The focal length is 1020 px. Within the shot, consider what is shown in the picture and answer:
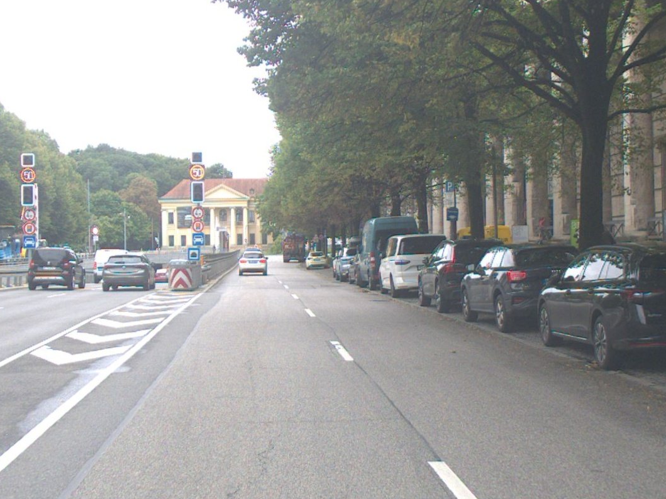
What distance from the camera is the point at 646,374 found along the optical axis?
1240cm

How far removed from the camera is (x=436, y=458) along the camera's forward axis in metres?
7.54

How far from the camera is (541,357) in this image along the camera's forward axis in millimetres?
14468

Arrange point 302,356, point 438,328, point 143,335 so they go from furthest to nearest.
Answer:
1. point 438,328
2. point 143,335
3. point 302,356

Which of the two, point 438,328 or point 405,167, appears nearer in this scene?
point 438,328

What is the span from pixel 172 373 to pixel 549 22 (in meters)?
14.2

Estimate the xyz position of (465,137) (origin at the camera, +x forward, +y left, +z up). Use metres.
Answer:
(29.62, -3.84, 3.09)

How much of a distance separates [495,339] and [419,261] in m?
13.8

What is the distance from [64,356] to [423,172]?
101 ft

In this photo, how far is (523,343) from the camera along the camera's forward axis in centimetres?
1673

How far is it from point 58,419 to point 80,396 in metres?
1.43

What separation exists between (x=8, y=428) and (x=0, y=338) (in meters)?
10.0

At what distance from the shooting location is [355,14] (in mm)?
13553

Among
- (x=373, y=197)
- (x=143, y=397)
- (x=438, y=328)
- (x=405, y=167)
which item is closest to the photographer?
(x=143, y=397)

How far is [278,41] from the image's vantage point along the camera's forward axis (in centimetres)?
2058

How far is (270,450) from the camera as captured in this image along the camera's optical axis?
778cm

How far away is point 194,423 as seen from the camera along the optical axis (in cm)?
891

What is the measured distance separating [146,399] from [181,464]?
323 cm

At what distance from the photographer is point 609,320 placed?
41.1 ft

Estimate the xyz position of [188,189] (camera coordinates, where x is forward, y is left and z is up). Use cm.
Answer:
(4799, 683, 273)

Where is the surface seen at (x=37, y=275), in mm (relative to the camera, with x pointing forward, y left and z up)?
(38968, 11469, -967)

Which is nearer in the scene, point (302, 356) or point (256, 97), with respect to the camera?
point (302, 356)
